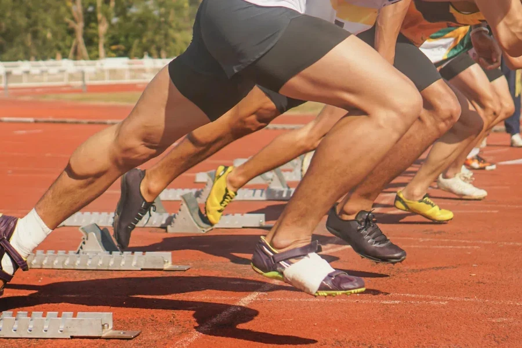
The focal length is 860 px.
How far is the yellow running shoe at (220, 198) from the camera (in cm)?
558.6
